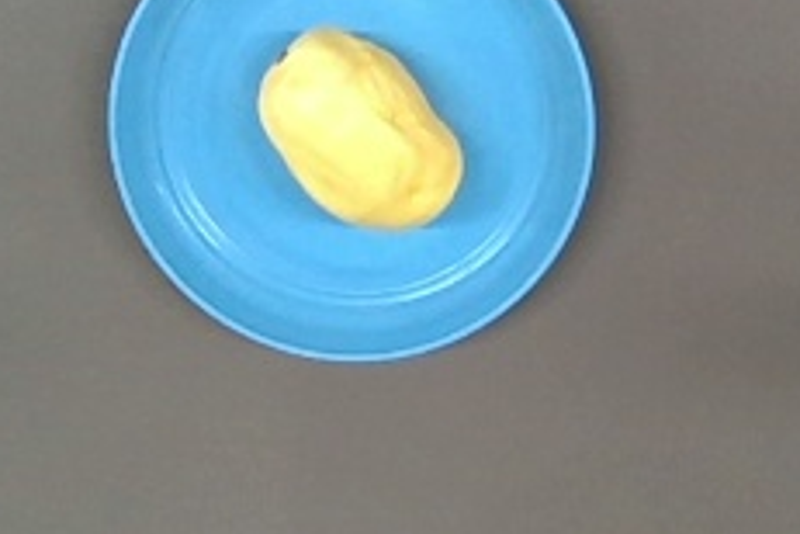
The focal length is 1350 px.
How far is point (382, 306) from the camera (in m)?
0.573
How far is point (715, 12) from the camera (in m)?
0.556
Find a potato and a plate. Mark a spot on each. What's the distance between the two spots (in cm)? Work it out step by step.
Potato: at (361, 133), depth: about 51.6 cm
Plate: at (178, 171), depth: about 56.8 cm
Gap in the image plane: about 8.4 cm
Depth gap = 56.8 - 51.6 = 5.2 cm
Distance = sqrt(gap in the image plane^2 + depth gap^2) = sqrt(8.4^2 + 5.2^2) = 9.9 cm
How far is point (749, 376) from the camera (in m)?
0.583
